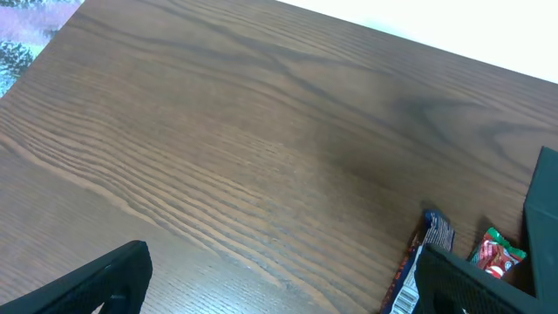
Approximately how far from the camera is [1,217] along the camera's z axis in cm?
33.1

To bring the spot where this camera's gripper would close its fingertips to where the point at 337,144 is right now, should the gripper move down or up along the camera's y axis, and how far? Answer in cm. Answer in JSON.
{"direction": "up", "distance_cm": 5.0}

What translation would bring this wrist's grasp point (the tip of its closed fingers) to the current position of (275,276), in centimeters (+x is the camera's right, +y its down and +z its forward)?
(-0.5, 9.0, 19.8)

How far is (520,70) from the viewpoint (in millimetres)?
362

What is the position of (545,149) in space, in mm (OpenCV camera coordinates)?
(304, -9, 322)

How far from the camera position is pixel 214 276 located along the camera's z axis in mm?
296

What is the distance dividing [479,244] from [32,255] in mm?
480

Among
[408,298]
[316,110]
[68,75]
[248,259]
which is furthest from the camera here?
[68,75]

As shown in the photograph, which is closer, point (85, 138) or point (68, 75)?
point (85, 138)

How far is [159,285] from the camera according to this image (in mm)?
296

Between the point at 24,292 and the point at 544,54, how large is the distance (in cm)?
65.5

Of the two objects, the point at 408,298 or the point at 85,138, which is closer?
the point at 408,298

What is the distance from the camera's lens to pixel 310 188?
32.2cm

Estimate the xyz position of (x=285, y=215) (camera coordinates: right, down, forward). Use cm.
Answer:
(0.5, 6.4, 31.3)

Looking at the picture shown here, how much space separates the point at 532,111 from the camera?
0.340 metres

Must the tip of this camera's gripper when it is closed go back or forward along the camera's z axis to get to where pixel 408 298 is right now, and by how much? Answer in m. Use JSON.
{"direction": "forward", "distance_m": 0.161}

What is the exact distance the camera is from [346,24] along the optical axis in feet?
1.310

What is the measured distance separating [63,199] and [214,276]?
0.679 feet

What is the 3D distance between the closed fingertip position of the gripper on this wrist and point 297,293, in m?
0.219

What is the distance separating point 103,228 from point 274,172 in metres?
0.205

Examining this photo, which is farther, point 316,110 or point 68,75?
point 68,75

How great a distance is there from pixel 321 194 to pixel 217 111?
0.168 metres

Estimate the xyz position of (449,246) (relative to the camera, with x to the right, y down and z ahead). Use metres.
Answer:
(0.164, 0.086, 0.274)

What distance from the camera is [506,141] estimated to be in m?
0.329

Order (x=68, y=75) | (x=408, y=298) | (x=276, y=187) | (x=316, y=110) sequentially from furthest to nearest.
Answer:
(x=68, y=75) → (x=316, y=110) → (x=276, y=187) → (x=408, y=298)

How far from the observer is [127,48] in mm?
406

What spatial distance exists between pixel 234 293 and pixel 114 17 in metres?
0.431
